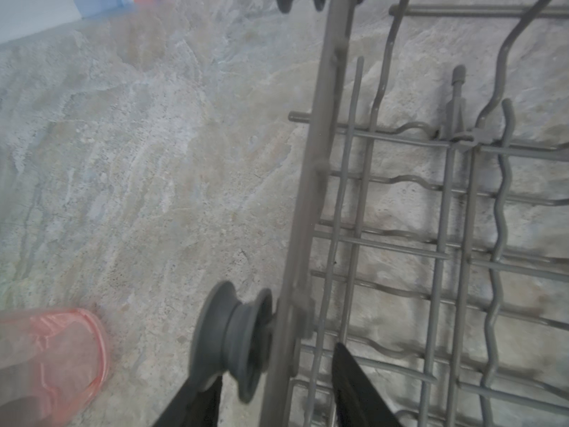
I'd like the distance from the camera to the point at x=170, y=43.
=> 184 millimeters or so.
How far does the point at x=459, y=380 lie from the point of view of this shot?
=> It's roughly 126 millimeters from the lens.
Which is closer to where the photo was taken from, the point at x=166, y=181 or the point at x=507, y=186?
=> The point at x=507, y=186 is the nearer one.
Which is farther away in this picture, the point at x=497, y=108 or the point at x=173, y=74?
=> The point at x=173, y=74 is further.
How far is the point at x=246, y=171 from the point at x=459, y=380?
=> Around 163 millimeters, point to point.
